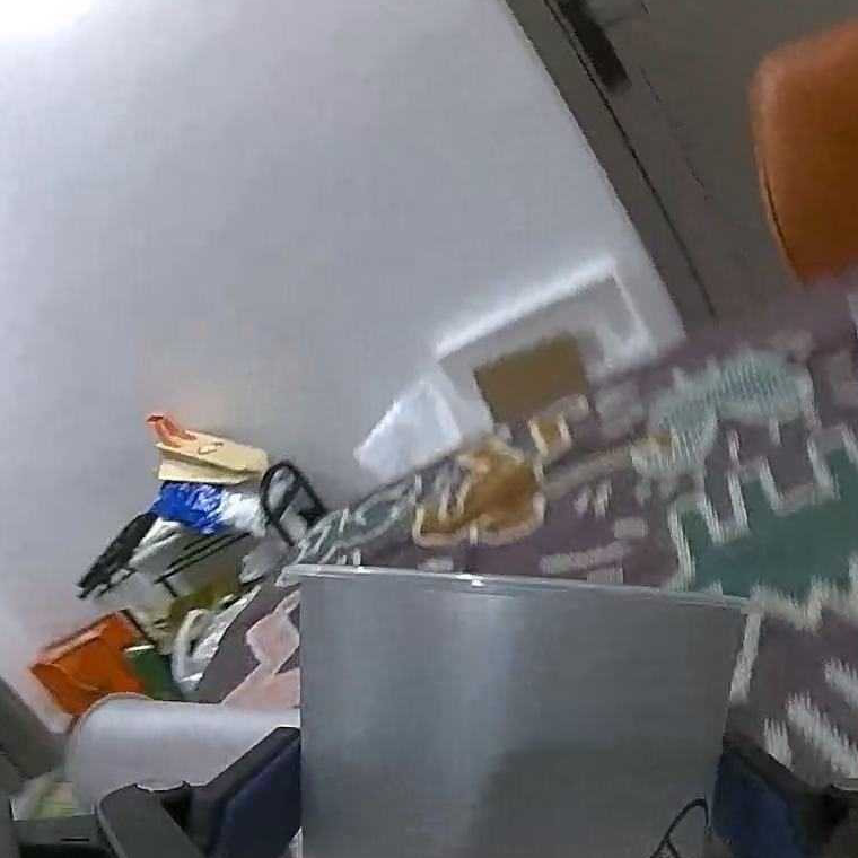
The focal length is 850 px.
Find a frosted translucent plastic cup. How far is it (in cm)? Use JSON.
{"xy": [506, 769], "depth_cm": 11.7}
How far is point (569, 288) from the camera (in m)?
1.783
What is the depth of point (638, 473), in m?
0.481
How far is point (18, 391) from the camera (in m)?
2.056
